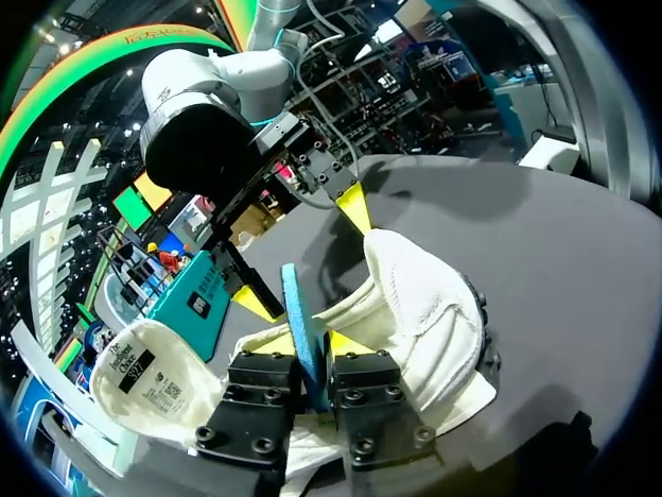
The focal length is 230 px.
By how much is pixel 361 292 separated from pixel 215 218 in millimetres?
132

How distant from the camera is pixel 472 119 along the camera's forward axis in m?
2.373

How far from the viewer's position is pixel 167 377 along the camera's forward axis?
0.310ft

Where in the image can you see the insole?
[300, 315]

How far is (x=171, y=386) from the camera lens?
95 millimetres

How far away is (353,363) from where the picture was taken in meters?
0.079

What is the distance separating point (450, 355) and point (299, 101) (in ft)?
7.691

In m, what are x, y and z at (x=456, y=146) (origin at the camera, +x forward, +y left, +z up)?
(2.141, -1.483, 1.199)

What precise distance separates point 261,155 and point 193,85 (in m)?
0.110

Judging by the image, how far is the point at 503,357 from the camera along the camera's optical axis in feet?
0.350

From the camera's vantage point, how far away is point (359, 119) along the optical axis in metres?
2.079

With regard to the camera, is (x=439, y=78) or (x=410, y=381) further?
(x=439, y=78)

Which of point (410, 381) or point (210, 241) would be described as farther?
point (210, 241)

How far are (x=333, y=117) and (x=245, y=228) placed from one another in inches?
74.43

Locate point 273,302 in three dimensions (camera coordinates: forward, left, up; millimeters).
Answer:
(161, 43, -40)

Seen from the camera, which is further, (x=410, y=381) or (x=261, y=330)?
(x=261, y=330)

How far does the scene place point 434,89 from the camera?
10.187ft

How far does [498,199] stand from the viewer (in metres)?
0.216
